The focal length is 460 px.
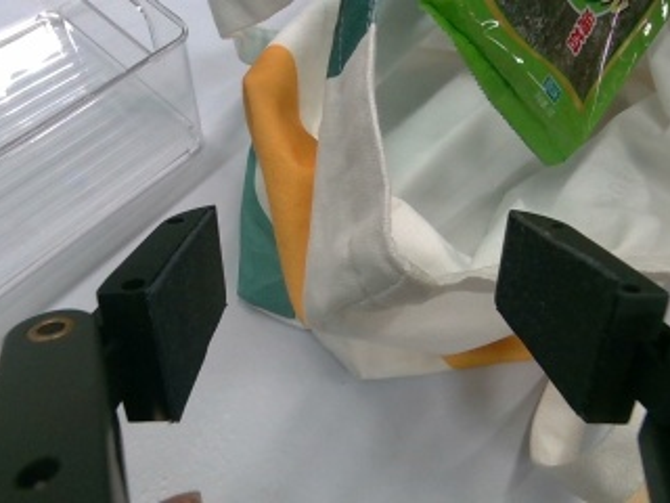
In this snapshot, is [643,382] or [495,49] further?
[495,49]

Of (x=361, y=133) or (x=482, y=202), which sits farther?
(x=482, y=202)

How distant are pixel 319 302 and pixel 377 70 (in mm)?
169

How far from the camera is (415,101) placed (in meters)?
0.311

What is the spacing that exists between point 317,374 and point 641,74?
263mm

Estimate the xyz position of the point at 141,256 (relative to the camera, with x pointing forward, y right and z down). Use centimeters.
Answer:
(8.4, -3.6, 0.1)

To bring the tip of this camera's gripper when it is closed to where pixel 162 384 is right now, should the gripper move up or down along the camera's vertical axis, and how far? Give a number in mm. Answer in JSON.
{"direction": "down", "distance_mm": 27}

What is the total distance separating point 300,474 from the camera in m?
0.205

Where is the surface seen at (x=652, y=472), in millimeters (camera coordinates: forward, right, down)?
(67, 47, 33)

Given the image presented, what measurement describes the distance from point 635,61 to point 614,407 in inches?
8.18

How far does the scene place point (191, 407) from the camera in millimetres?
211

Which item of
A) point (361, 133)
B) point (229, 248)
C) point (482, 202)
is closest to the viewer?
point (361, 133)

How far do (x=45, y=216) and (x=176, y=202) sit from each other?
0.224 feet

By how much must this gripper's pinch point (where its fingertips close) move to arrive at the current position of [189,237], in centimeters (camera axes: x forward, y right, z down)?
(-1.7, -3.3, 0.2)

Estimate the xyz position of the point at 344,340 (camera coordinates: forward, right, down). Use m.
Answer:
(0.210, 0.004, 0.041)

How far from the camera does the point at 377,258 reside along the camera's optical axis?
4.51 inches

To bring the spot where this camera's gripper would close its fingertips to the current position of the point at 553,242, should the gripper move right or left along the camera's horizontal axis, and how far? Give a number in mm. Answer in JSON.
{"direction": "right", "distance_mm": 39}

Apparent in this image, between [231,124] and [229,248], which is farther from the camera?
[231,124]

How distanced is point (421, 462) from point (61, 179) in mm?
242

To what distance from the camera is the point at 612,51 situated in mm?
214

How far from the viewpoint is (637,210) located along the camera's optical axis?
0.763 ft

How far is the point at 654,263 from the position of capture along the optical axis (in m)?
0.164

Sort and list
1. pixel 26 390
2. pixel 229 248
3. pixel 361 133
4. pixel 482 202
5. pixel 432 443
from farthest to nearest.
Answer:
pixel 482 202, pixel 229 248, pixel 432 443, pixel 361 133, pixel 26 390

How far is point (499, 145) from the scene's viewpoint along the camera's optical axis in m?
0.303

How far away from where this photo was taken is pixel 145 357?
0.248ft

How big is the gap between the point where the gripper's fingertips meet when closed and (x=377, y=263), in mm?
13

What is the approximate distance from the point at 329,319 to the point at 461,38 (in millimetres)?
131
